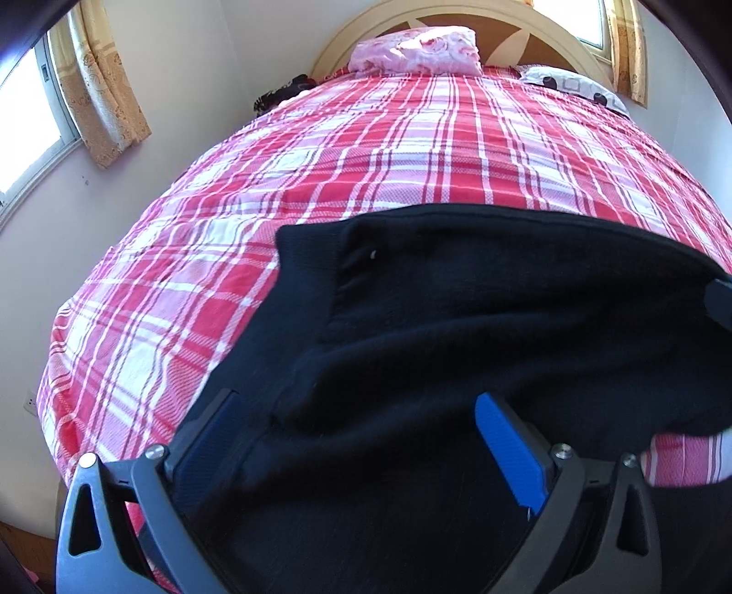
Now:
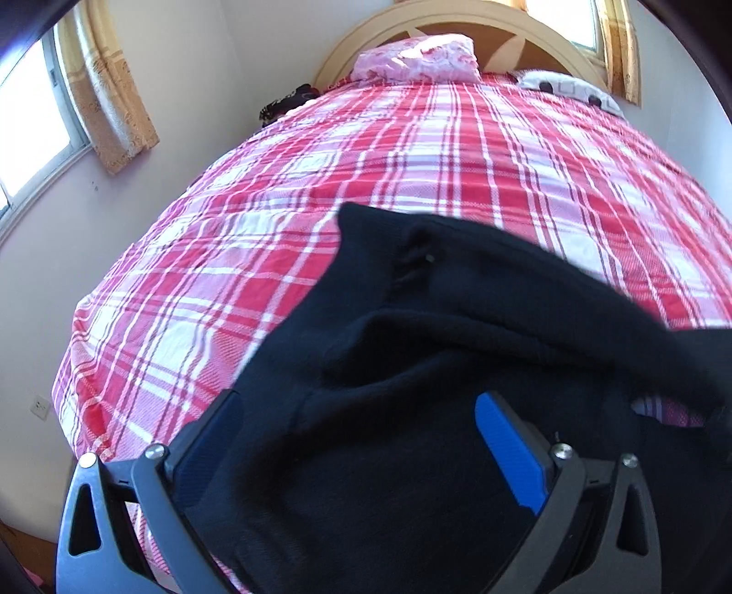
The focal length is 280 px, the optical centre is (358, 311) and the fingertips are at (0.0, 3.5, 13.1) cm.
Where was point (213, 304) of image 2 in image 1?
[172, 327]
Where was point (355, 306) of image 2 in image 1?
[303, 331]
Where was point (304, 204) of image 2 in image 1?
[275, 209]
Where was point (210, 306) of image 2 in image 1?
[169, 329]
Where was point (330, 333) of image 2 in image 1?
[280, 367]
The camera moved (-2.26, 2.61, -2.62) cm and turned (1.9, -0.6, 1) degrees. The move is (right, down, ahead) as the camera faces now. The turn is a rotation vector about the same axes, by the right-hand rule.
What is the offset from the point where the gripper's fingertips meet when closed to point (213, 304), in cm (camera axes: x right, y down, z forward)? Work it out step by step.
In image 1: (172, 327)
Lens distortion: too large to triangulate
Depth ≈ 21.2 cm
Right of the camera ≈ -12.1 cm
Down from the camera ≈ -0.5 cm
From the fingertips = (right, down, depth) - fingertips = (-12.1, -0.5, 21.2) - (0.0, 3.5, 13.1) = (-12.1, -4.0, 8.1) cm
Is that point where the fingertips would close? no
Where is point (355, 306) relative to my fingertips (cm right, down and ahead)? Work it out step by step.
In image 1: (303, 331)
Lens distortion: small
Corrected for the turn = (303, 331) rotated by (-1.9, 0.6, -1) degrees = (306, 341)
Disparity in x = 306 - 355 = -49 px
Pixels from centre = 306 - 358 = -52 px
Depth = (focal length * move right - pixels from centre * move ahead) / disparity = (280 * (-2.26) - (-52) * (-2.62)) / (-49) = (-632.8 - 136.24) / (-49) = -769.04 / (-49) = 15.7 cm
Right of the camera = (x - centre x) * depth / focal length = (355 - 358) * 15.7 / 280 = -0.2 cm
Down from the camera = (y - centre y) * depth / focal length = (306 - 311) * 15.7 / 280 = -0.3 cm
From the fingertips = (right, down, depth) - fingertips = (-0.2, -0.3, 15.7) - (0.0, 3.5, 13.1) = (-0.2, -3.8, 2.6) cm
Is that point where the fingertips would close? no
